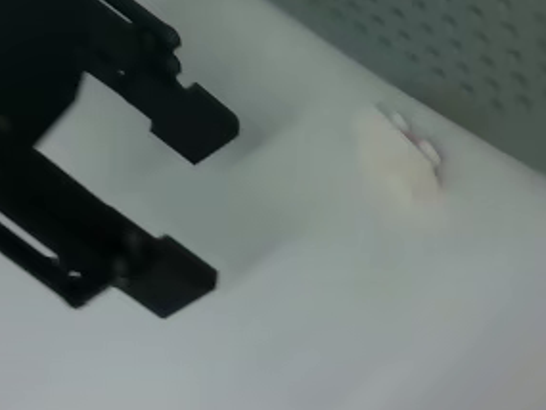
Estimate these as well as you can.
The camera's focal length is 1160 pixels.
Operator: Which is closest to the camera between the point at [188, 50] and the point at [200, 121]?
Robot: point at [200, 121]
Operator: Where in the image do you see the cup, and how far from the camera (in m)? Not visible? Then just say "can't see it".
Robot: can't see it
Operator: i need the depth for the block at [399, 156]
Use m. Just the number. Not visible? Then just say "can't see it".
Robot: 0.363
